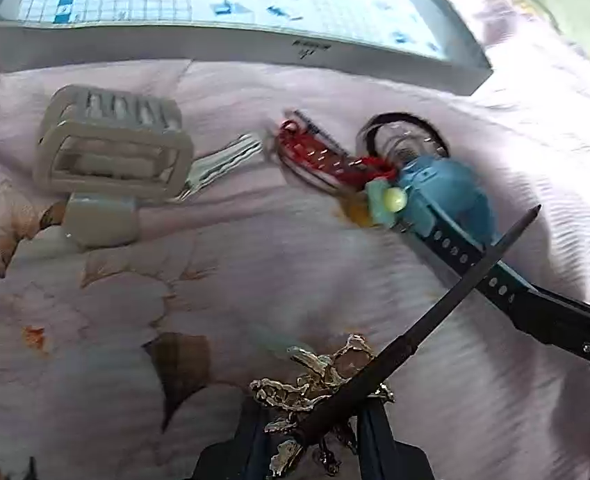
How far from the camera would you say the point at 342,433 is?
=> 11.0 cm
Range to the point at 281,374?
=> 13.3 cm
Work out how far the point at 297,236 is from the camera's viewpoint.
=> 17.2 cm
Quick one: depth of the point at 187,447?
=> 10.5 cm
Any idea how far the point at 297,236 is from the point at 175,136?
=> 6.3 cm
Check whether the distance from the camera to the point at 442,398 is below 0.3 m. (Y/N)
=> Y
